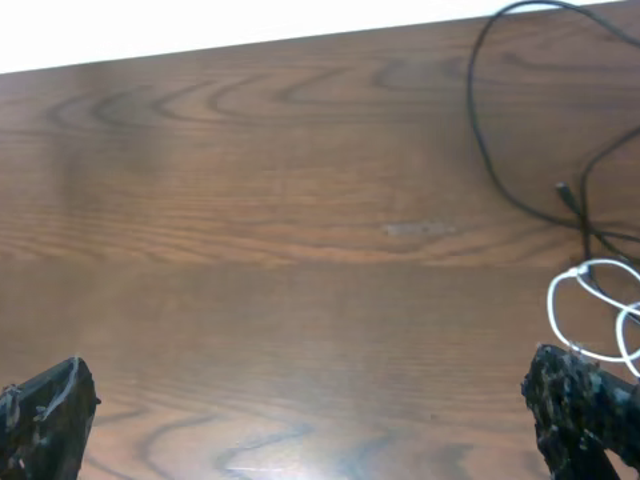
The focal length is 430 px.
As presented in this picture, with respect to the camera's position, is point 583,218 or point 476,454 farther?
point 583,218

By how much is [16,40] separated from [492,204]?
772 millimetres

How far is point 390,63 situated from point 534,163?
0.763ft

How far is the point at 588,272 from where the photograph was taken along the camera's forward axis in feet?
1.512

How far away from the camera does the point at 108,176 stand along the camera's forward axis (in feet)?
2.048

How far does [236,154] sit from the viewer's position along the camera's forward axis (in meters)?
0.595

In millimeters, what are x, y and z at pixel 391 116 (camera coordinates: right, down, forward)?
(93, -161, 568)

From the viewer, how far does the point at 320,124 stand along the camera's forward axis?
23.04 inches

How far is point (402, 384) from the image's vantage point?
458 millimetres

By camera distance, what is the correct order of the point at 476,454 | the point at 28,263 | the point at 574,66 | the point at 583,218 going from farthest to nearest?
the point at 28,263, the point at 574,66, the point at 583,218, the point at 476,454

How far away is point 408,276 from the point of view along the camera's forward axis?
0.494 m

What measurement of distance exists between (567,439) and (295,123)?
1.809 feet

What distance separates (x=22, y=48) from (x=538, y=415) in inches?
34.95

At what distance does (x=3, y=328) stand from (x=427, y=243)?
575mm

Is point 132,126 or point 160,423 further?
point 132,126

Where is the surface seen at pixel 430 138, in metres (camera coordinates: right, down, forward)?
(0.137, -0.128, 0.548)

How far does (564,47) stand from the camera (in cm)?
55.6

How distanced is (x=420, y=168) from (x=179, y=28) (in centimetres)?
42.1

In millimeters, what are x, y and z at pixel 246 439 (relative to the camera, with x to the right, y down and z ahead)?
(-81, 218, 468)

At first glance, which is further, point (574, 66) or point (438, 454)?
point (574, 66)

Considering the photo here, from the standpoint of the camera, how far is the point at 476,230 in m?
0.498

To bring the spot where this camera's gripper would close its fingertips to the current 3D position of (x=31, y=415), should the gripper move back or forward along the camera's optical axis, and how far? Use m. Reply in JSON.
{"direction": "back", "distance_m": 0.023}

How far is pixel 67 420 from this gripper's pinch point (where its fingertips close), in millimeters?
47

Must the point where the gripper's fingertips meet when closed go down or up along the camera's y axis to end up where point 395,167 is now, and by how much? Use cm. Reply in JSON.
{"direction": "up", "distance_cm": 12.5}

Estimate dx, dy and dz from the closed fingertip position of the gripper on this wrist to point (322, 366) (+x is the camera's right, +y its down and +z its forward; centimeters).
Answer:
(0.7, 10.5, 38.4)

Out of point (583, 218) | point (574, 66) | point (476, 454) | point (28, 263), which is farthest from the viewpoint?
point (28, 263)

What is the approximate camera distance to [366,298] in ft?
1.626
